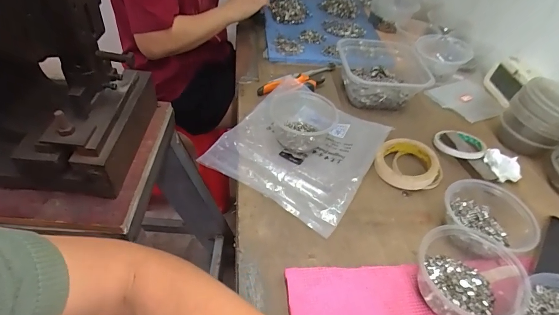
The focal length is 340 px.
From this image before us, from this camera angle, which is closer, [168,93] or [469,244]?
[469,244]

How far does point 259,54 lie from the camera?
2.575ft

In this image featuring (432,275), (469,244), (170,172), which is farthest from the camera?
(170,172)

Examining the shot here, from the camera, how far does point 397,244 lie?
18.36 inches

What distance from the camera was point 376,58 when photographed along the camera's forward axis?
2.623 ft

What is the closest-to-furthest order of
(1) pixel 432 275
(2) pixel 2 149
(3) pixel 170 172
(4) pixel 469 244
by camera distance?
(1) pixel 432 275, (4) pixel 469 244, (2) pixel 2 149, (3) pixel 170 172

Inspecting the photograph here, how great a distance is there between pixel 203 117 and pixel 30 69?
0.624m

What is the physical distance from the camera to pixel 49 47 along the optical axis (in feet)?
1.378

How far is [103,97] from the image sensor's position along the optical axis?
1.715 feet

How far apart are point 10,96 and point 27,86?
0.117 ft

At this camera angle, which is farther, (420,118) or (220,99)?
(220,99)

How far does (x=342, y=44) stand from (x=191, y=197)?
1.679 ft

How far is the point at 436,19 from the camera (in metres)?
0.944

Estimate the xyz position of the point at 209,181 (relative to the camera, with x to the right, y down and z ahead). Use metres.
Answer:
(-0.245, 0.083, 1.170)

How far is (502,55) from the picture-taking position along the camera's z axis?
0.771 meters

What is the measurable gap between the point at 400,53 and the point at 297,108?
28.4cm

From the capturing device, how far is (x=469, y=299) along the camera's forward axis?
15.14 inches

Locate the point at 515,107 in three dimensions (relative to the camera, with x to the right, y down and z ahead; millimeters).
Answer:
(430, -91, 611)

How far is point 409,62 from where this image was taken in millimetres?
713

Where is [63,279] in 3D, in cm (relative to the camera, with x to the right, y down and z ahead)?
(-16.2, 9.1, 25.2)

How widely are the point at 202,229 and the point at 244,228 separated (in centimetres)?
64.2

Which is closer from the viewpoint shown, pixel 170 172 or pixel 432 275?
pixel 432 275

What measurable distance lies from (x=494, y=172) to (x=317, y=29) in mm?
543
